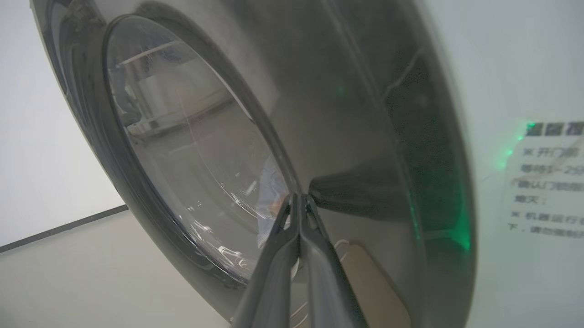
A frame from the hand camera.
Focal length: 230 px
Estimate the real-world distance between pixel (55, 141) and pixel (91, 203). Answer: Approximately 15.6 in.
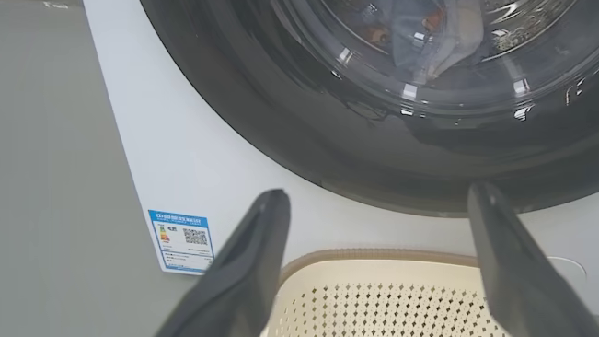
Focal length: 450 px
Estimate the real-world distance between pixel (66, 186) and the clothes seen at (430, 28). Answer: Approximately 23.3 in.
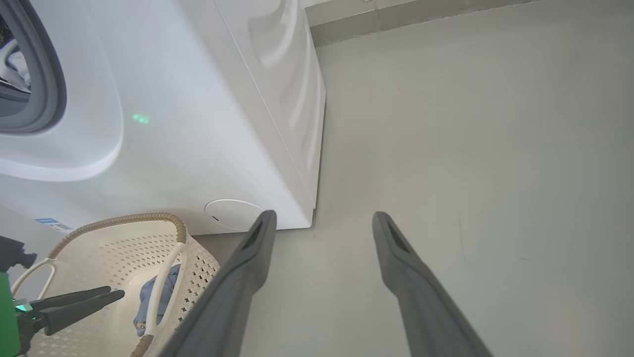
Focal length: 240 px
Estimate the real-world distance between the washing machine seen at (198, 124) and the small blue sticker seen at (47, 220). Answer: Approximately 19.3 in.
